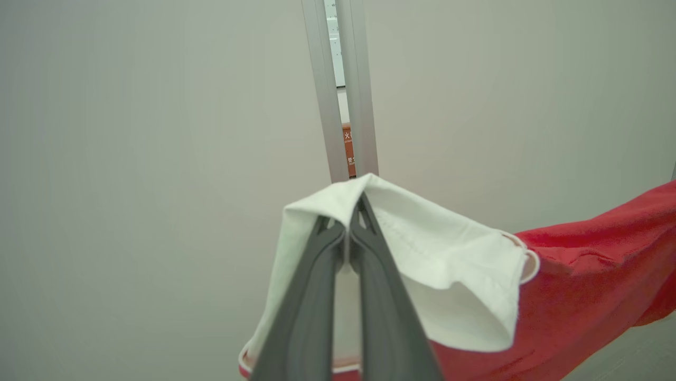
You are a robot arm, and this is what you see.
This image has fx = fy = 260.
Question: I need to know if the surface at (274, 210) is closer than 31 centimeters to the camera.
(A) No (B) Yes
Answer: A

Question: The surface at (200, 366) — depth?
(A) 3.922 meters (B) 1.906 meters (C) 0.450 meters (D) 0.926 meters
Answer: C

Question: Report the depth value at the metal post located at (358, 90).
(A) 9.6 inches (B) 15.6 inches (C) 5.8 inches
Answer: B

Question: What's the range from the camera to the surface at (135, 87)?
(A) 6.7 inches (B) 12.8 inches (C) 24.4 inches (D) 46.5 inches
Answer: B

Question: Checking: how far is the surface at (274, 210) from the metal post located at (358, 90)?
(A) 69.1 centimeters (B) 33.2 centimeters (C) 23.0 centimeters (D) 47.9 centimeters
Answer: C

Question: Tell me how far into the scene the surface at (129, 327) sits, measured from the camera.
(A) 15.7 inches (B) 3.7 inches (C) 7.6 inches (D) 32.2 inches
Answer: A

